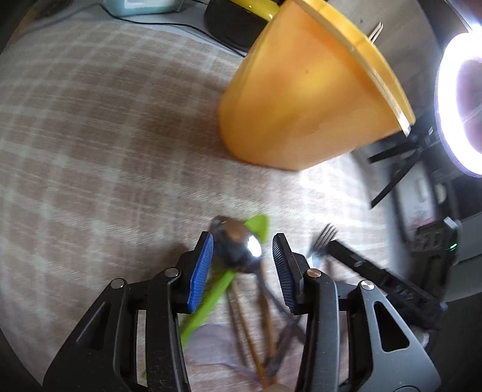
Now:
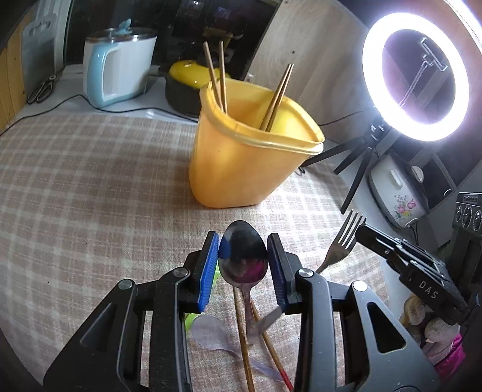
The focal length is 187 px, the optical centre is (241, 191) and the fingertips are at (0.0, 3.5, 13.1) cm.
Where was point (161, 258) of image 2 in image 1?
[154, 227]
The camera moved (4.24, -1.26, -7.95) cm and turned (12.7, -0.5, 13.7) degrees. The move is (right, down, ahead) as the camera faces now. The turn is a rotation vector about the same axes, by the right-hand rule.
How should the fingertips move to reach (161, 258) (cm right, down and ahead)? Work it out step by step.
Match in image 1: (154, 227)
Lens distortion: too large to triangulate
Depth ≈ 19.0 cm
Right of the camera ≈ -9.2 cm
Down from the camera ≈ 7.7 cm
From the fingertips = (right, down, depth) - fingertips = (-9.2, 7.7, 19.0) - (0.0, 3.5, 13.1) = (-9.2, 4.2, 5.9) cm
Between the fingers? no
